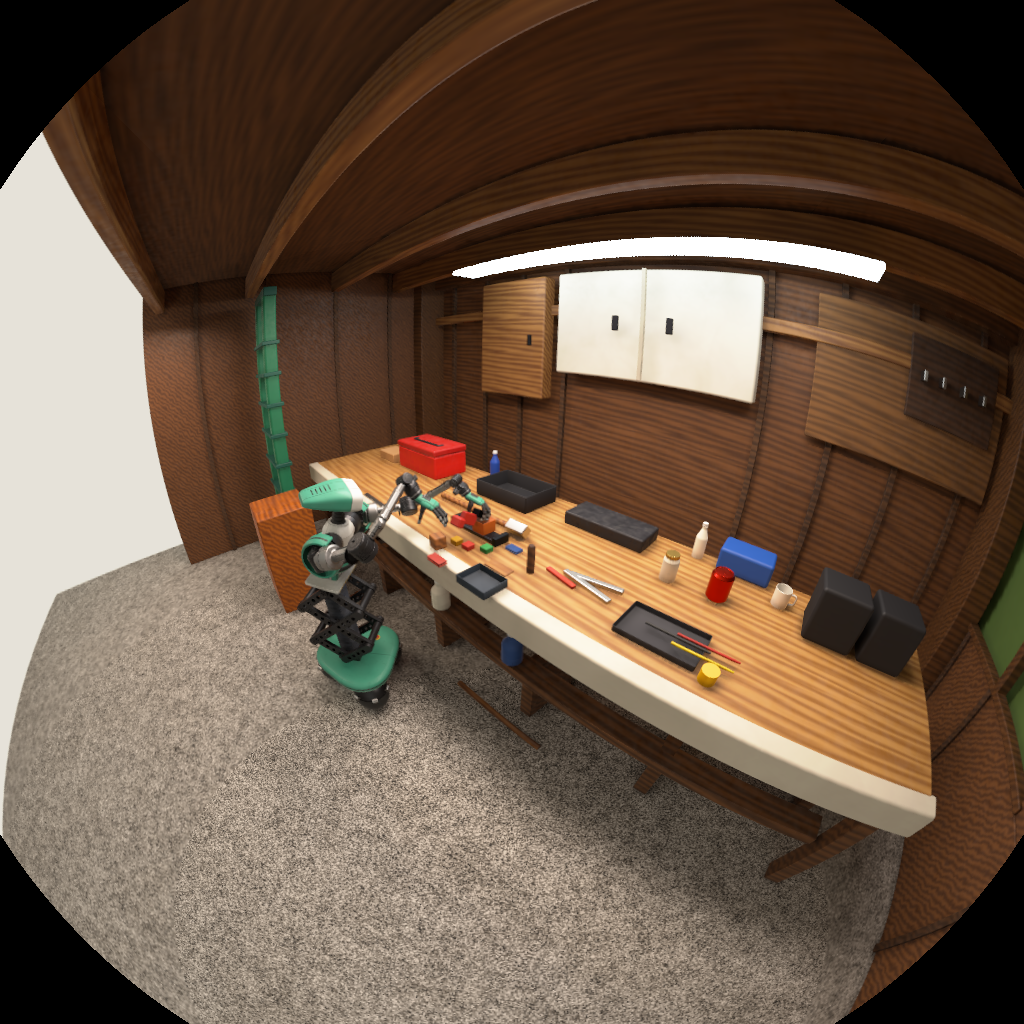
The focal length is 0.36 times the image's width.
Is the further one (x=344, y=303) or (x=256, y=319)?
(x=344, y=303)

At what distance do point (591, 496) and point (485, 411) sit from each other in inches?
63.45

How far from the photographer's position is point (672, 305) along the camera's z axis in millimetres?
2142

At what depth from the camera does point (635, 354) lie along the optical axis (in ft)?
8.155

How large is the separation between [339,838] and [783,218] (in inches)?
151.72

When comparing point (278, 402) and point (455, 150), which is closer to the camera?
point (455, 150)

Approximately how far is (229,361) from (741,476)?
15.722ft

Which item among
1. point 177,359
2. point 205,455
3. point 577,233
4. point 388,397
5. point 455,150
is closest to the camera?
point 455,150

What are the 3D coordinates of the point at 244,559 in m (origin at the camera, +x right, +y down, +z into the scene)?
(-2.881, 0.512, 3.174)

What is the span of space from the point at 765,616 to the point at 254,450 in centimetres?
450.1

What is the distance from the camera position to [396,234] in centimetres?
215.1

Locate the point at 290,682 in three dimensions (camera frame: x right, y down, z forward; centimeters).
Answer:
(-146.6, 112.8, 192.2)

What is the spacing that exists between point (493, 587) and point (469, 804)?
44.33 inches

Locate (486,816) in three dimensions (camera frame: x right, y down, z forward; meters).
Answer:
(-0.121, 1.448, 1.308)

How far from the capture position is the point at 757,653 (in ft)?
3.598

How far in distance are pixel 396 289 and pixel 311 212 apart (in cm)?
225.5

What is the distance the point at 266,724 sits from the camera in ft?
5.206

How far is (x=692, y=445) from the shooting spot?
102.30 inches

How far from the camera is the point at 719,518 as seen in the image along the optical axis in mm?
2593

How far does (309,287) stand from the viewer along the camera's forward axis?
3.019 metres

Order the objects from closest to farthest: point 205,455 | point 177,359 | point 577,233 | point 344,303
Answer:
point 577,233 → point 177,359 → point 205,455 → point 344,303

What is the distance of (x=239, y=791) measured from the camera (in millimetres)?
1139
